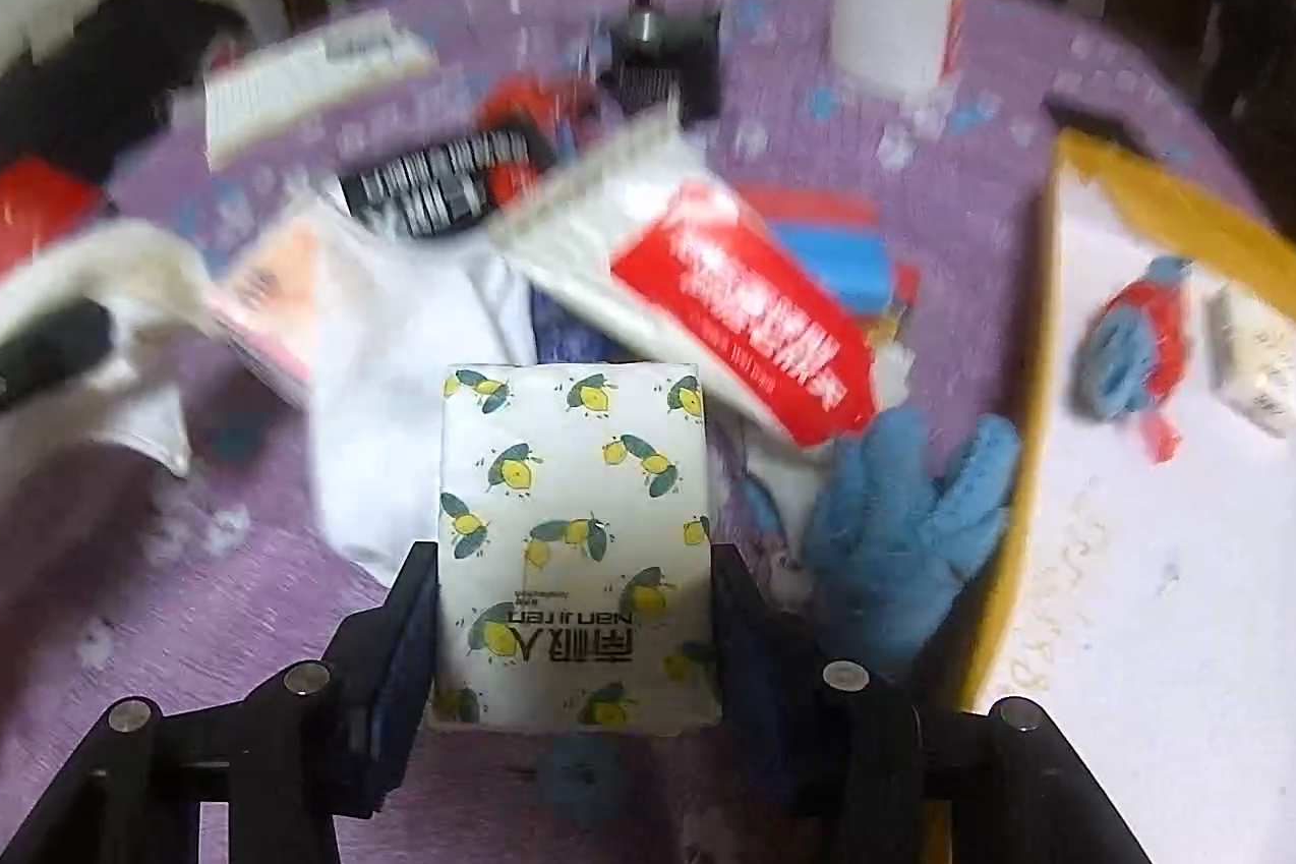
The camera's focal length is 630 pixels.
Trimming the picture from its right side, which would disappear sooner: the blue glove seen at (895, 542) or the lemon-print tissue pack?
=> The blue glove.
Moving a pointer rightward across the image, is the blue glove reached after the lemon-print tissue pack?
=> Yes.
